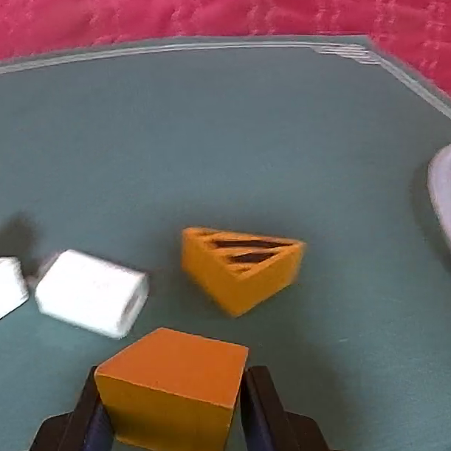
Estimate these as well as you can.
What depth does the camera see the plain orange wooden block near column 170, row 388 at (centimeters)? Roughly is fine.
roughly 10 cm
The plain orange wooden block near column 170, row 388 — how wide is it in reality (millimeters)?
roughly 32 mm
